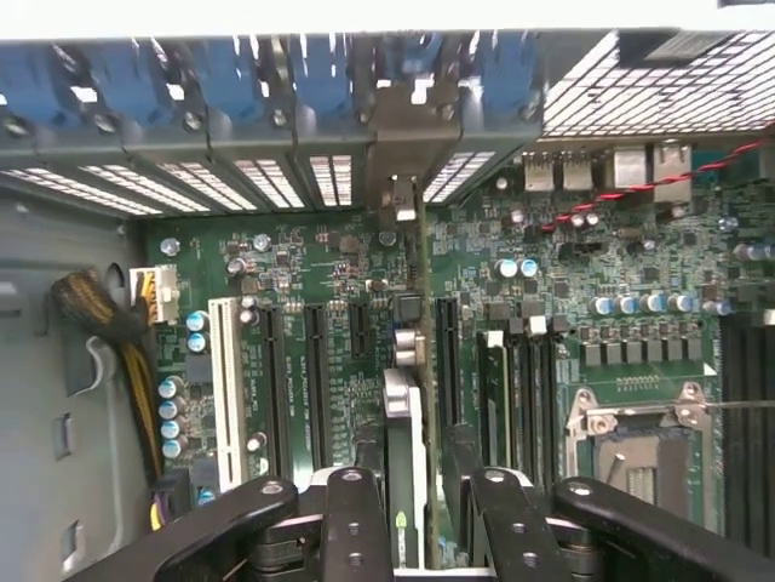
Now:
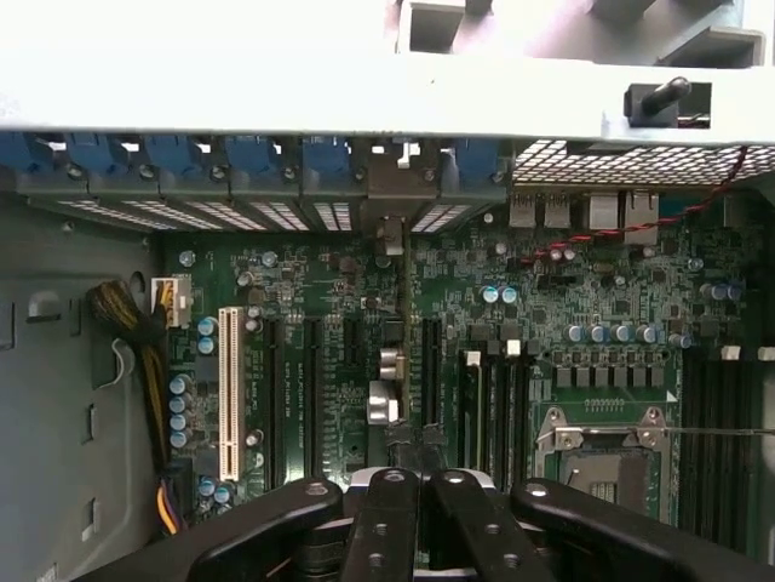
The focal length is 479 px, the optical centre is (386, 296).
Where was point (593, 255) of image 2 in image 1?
[617, 220]
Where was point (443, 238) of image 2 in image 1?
[452, 209]
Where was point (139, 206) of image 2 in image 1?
[104, 176]
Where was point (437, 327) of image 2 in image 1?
[452, 308]
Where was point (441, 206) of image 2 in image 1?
[460, 156]
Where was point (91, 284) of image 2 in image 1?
[57, 276]
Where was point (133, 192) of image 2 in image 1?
[90, 149]
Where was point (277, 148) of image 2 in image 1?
[264, 86]
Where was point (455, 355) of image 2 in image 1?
[473, 338]
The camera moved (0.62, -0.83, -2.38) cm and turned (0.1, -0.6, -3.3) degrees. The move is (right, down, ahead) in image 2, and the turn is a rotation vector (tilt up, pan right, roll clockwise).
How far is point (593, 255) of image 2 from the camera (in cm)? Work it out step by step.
In image 1: (617, 220)
Lens distortion: small
Corrected for the turn = (617, 220) rotated by (-0.1, 0.6, 3.3) degrees = (627, 234)
Shift in x = 627 - 593 = 34 px
Pixels from centre = 627 - 386 = 241 px
Depth = (focal length · move right - pixels from centre · move ahead) / shift = (479 · 0.62 - 241 · (-2.38)) / 34 = (296.98 - (-573.58)) / 34 = 870.56 / 34 = 25.6 cm
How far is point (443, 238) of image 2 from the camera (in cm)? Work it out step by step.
In image 1: (452, 209)
Lens distortion: small
Corrected for the turn = (452, 209) rotated by (-0.1, 0.6, 3.3) degrees = (462, 214)
Shift in y = 214 - 238 = -24 px
Pixels from centre = 214 - 296 = -82 px
Depth = (focal length · move down - pixels from centre · move ahead) / shift = (479 · (-0.83) - (-82) · (-2.38)) / (-24) = (-397.57 - 195.16) / (-24) = -592.73 / (-24) = 24.7 cm
